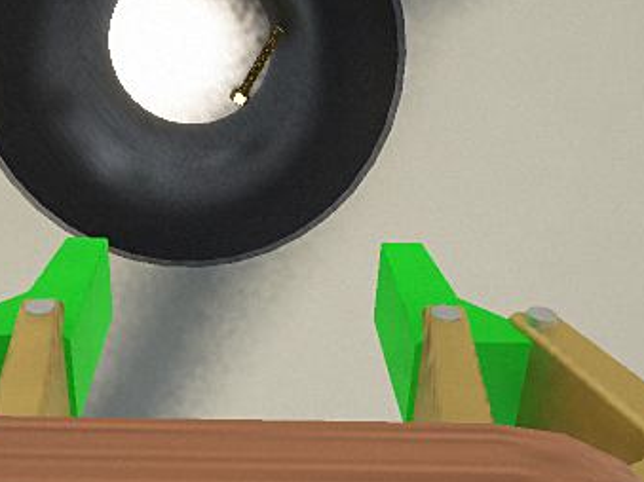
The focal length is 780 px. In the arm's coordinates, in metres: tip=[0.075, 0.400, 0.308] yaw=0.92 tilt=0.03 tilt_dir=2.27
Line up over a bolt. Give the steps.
Bolt: at (257, 67)
Where the gripper would land: (243, 67)
Error right in the image ≈ 0.007 m
Error up in the image ≈ 0.001 m
Image right, in the arm's axes = (cos(yaw), sin(yaw)) = (cos(0.92), sin(0.92)) = (0.606, 0.796)
Image up, in the arm's axes = (-sin(yaw), cos(yaw)) = (-0.796, 0.606)
Move = error right × image right + error up × image up = 0.007 × (0.606, 0.796) + 0.001 × (-0.796, 0.606) = (0.003, 0.006) m
New position = tip + move = (0.075, 0.400) + (0.003, 0.006) = (0.078, 0.406) m
Distance to move = √(0.003² + 0.006²) = 0.007 m
Lined up before moving (within 0.02 m)? 0.007 < 0.02, so yes
